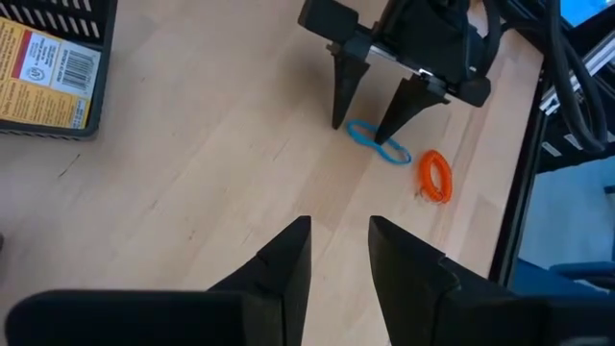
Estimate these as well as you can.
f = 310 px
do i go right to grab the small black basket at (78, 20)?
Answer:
No
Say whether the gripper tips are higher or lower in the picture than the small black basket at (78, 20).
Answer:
The gripper tips are lower in the picture.
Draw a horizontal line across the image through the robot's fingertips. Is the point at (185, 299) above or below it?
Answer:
The point at (185, 299) appears below the robot's fingertips in the image.
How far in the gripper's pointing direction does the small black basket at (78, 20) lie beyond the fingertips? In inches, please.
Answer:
6.3 in in the pointing direction.
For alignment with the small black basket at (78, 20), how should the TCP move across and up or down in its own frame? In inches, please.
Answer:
You'd move 7.3 in left and 3.4 in up.
